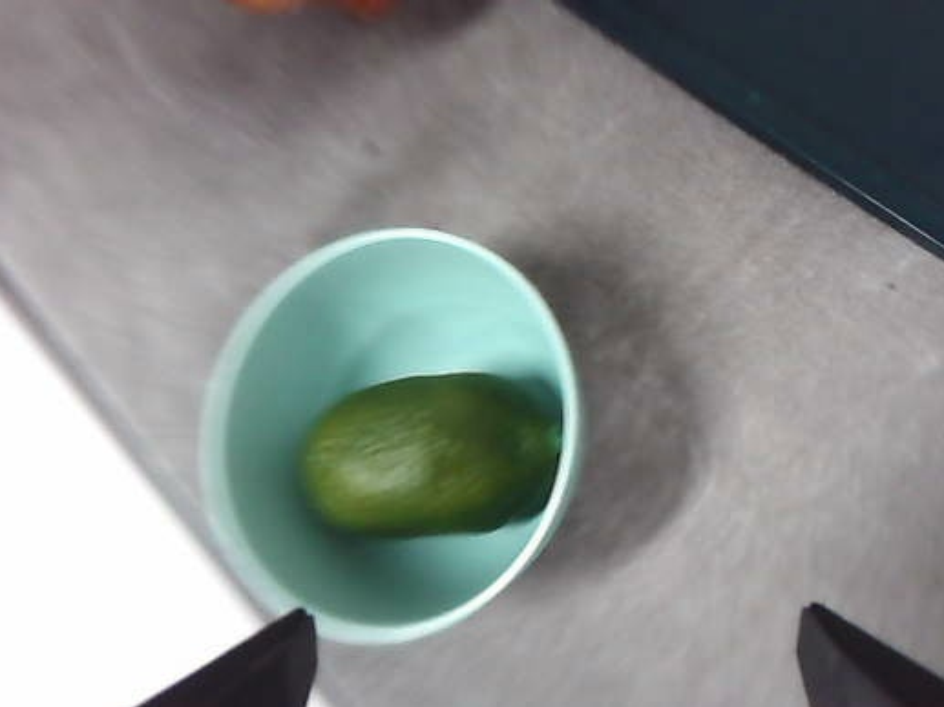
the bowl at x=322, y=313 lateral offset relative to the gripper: 7.7 cm left
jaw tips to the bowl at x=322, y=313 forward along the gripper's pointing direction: 16.2 cm
